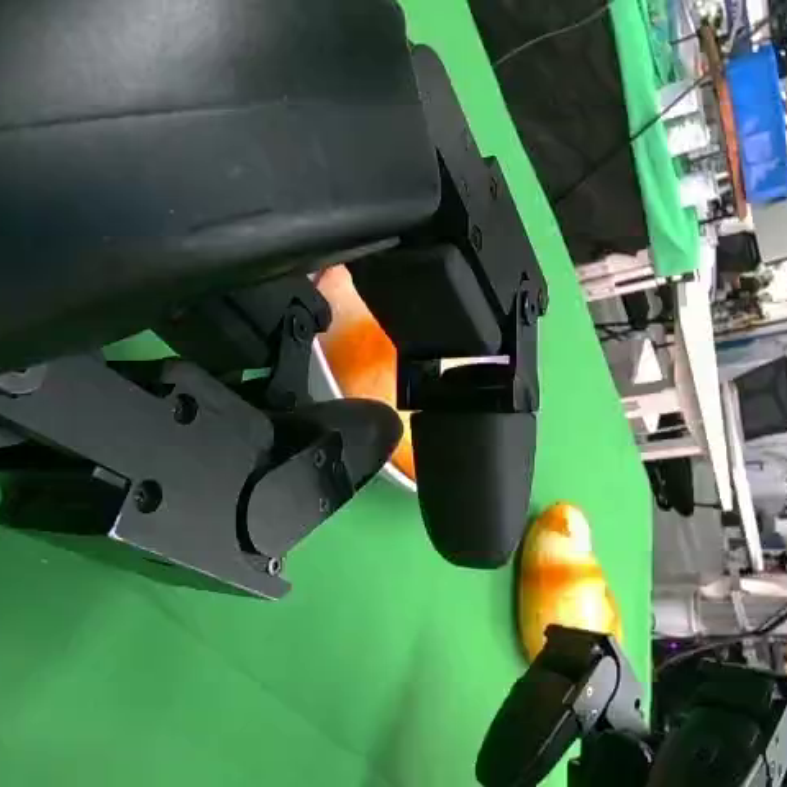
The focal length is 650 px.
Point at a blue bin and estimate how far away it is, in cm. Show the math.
Pixel: (751, 74)
Edge pixels: (749, 52), (773, 201)
Apparent size = sqrt((773 - 749)**2 + (201 - 52)**2) = 151 px
Actual size ~ 23.5 cm
Depth = focal length * actual size / apparent size = 650 * 23.5 / 151 = 101.2 cm
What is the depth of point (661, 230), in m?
1.046
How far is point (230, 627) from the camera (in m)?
0.189
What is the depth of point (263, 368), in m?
0.139
